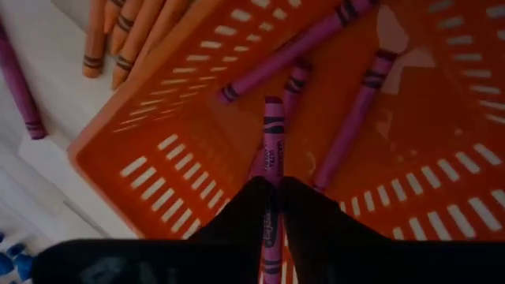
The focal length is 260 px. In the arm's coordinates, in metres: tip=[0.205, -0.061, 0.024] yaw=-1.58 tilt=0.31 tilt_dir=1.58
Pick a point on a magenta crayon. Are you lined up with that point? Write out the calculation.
Magenta crayon: pixel (272, 146)
Where the gripper would land: (291, 158)
Offset right in the picture ≈ -0.001 m
Offset up in the picture ≈ 0.021 m
Picture right, in the arm's axes = (cos(yaw), sin(yaw)) = (cos(-1.58), sin(-1.58)) = (-0.009, -1.000)
Picture up, in the arm's axes = (-sin(yaw), cos(yaw)) = (1.000, -0.009)
Move = offset right × picture right + offset up × picture up = -0.001 × (-0.009, -1.000) + 0.021 × (1.000, -0.009) = (0.021, 0.001) m
New position = tip + move = (0.205, -0.061) + (0.021, 0.001) = (0.226, -0.060) m
Length of the move = √(0.021² + 0.001²) = 0.021 m
Lined up (within 0.02 m)? 0.021 ≥ 0.02, so no
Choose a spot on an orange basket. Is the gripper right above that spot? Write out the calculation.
Orange basket: pixel (410, 118)
Where the gripper would land: (291, 158)
Offset right in the picture ≈ 0.053 m
Offset up in the picture ≈ 0.025 m
Picture right, in the arm's axes = (cos(yaw), sin(yaw)) = (cos(-1.58), sin(-1.58)) = (-0.009, -1.000)
Picture up, in the arm's axes = (-sin(yaw), cos(yaw)) = (1.000, -0.009)
Move = offset right × picture right + offset up × picture up = 0.053 × (-0.009, -1.000) + 0.025 × (1.000, -0.009) = (0.025, -0.053) m
New position = tip + move = (0.205, -0.061) + (0.025, -0.053) = (0.230, -0.114) m
Length of the move = √(0.025² + (-0.053)²) = 0.059 m
Lined up (within 0.02 m)? 0.059 ≥ 0.02, so no
